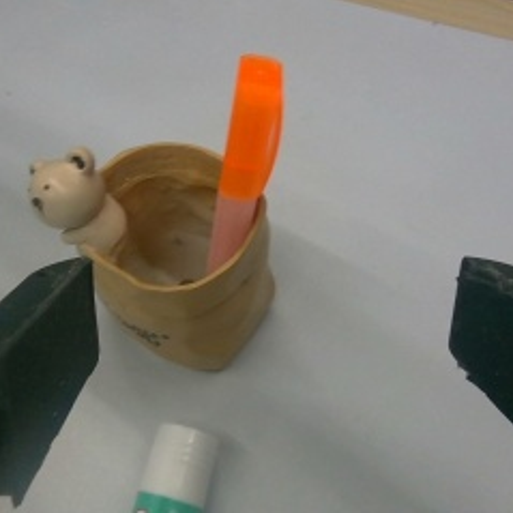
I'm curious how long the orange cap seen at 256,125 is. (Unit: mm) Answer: 44 millimetres
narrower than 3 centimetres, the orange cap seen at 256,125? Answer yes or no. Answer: yes
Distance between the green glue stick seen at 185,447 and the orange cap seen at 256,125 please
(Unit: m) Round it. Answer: 0.12 metres
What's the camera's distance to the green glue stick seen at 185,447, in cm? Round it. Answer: 18 centimetres
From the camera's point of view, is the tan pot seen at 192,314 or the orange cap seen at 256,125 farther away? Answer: the tan pot
